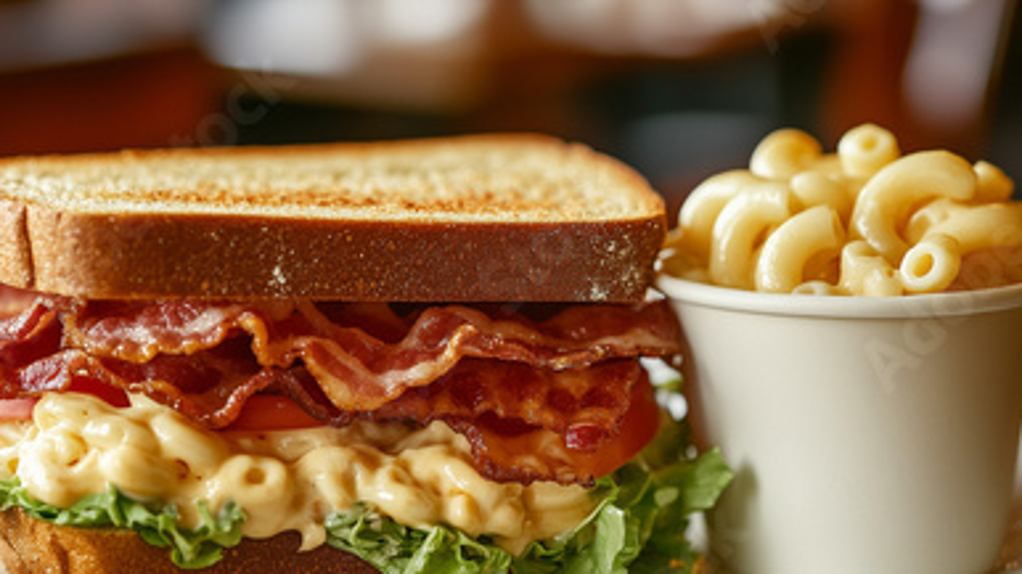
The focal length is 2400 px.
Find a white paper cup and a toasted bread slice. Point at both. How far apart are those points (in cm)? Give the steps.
White paper cup: at (861, 427), depth ≈ 41.7 cm
Toasted bread slice: at (321, 220), depth ≈ 40.8 cm
Gap in the image plane ≈ 10.0 cm
Depth gap = 41.7 − 40.8 = 0.9 cm
Distance = √(gap in the image plane² + depth gap²) = √(10.0² + 0.9²) = 10.0 cm
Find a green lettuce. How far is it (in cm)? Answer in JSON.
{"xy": [395, 548], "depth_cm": 40.3}
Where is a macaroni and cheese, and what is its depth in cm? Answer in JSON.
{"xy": [867, 220], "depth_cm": 41.8}
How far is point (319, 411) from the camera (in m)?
0.41
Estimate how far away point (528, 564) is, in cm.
41.1
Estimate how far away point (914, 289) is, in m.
0.41
